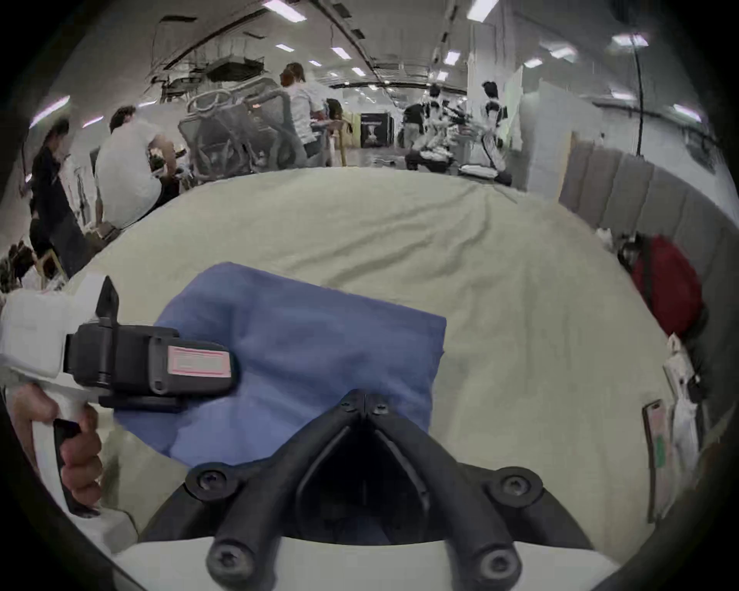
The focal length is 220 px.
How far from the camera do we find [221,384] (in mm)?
134

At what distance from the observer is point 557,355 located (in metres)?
0.17

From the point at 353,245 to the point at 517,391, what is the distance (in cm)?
27.0

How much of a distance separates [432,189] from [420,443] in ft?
2.12

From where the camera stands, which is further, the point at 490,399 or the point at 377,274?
the point at 377,274

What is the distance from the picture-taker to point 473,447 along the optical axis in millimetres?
121

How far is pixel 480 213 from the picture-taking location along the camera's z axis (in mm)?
442

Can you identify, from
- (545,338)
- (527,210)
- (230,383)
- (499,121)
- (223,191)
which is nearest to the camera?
(230,383)

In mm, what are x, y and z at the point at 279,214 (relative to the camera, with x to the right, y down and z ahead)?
(-189, -170, 417)

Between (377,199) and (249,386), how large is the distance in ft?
1.49

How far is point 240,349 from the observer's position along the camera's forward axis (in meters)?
0.15

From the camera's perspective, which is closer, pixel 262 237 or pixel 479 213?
pixel 262 237

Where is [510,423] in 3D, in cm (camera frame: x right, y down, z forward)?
(11.1, 10.1, 13.0)

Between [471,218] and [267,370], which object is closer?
[267,370]

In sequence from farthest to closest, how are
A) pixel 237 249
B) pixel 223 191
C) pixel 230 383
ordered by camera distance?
1. pixel 223 191
2. pixel 237 249
3. pixel 230 383

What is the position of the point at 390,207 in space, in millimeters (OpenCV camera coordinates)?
(44, -186, 437)

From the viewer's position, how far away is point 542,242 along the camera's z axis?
0.36 m

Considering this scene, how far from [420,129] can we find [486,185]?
3211mm

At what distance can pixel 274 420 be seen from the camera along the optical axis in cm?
12.6

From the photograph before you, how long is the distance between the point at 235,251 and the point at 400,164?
417.0 centimetres

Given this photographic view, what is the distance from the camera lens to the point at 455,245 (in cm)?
31.9

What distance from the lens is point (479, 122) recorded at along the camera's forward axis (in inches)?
71.84

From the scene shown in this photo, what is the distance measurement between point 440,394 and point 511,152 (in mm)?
3831
